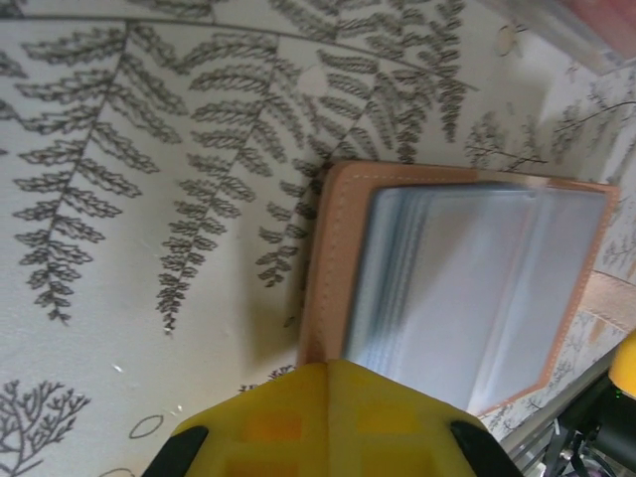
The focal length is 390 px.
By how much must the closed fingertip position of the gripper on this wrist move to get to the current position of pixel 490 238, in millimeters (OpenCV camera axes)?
(49, -34, 21)

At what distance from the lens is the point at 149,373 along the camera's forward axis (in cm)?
7.3

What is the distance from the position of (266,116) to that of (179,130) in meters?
0.016

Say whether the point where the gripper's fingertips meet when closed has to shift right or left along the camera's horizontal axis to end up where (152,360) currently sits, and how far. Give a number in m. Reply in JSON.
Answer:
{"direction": "left", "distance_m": 0.034}

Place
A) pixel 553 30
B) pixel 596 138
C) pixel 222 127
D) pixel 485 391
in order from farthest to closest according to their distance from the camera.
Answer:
pixel 596 138, pixel 485 391, pixel 553 30, pixel 222 127

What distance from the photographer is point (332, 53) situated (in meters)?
0.075

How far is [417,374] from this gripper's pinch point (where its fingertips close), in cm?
3.5

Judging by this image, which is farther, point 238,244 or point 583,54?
point 583,54

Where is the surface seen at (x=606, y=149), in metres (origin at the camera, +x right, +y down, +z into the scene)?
(0.140, -0.044, 0.188)

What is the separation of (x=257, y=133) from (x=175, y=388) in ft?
0.174

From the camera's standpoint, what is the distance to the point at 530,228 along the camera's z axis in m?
0.132

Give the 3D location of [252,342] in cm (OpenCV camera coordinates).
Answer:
(-1.5, 2.3, 8.7)

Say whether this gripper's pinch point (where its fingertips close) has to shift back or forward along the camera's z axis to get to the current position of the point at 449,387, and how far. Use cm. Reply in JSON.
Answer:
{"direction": "forward", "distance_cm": 3.7}

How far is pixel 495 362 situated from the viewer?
14.8 centimetres

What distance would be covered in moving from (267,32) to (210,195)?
0.030 metres

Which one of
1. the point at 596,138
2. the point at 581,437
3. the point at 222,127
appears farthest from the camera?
the point at 581,437

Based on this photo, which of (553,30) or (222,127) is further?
(553,30)

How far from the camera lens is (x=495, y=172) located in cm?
12.3

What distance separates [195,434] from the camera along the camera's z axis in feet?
0.200

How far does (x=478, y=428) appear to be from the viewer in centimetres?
6.0

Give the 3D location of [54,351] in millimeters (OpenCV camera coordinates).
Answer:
(-43, 18, 61)

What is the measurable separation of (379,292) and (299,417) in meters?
0.037

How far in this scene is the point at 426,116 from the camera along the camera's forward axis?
98mm

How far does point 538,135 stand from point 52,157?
14.7 cm

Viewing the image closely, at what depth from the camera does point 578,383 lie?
1.096 feet

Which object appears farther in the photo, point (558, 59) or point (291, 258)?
point (558, 59)

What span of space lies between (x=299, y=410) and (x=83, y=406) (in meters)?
0.038
